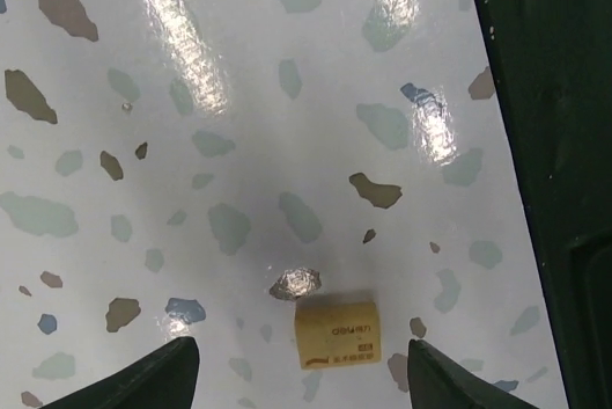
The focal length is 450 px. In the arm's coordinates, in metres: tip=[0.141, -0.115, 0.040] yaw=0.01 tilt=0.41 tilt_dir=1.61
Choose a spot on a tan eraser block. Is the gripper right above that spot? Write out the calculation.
Tan eraser block: pixel (336, 334)
Going straight down, the gripper lands at: (306, 301)
Error right in the picture ~ 0.012 m
Error up in the picture ~ -0.008 m
Picture right, in the arm's axes = (cos(yaw), sin(yaw)) = (cos(0.01), sin(0.01)) = (1.000, 0.010)
Picture up, in the arm's axes = (-sin(yaw), cos(yaw)) = (-0.010, 1.000)
Move = error right * picture right + error up * picture up = 0.012 * (1.000, 0.010) + (-0.008) * (-0.010, 1.000) = (0.012, -0.008) m
Goal = tip + move = (0.141, -0.115) + (0.012, -0.008) = (0.153, -0.123) m
Length of the move = sqrt(0.012**2 + (-0.008)**2) = 0.014 m
Lined up (within 0.02 m)? 0.014 < 0.02, so yes
